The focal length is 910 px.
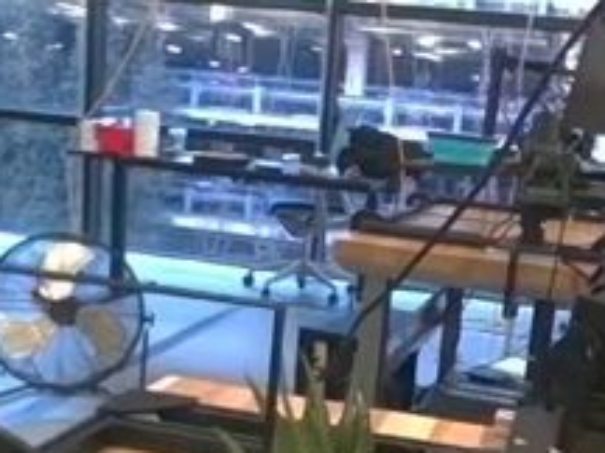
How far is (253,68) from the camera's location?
470.9 centimetres

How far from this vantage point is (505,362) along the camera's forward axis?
3133 millimetres

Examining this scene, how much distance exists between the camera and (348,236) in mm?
1944

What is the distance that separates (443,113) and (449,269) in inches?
104.39

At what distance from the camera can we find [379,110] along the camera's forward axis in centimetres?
452.3

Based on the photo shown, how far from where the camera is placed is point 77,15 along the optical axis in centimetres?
495.4

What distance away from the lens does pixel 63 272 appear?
3.18 meters

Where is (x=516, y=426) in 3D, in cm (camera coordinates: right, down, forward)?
(17.3, 16.1, 70.5)

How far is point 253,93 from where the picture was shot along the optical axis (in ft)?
15.46

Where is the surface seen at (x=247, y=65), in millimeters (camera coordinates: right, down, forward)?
(-257, -793, 4717)

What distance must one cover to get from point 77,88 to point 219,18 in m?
0.86

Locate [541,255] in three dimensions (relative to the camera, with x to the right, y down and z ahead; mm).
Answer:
(495, 61, 1837)

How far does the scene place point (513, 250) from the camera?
1873 mm

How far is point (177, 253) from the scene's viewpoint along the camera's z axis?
4598 millimetres

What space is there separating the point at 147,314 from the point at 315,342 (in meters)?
0.94
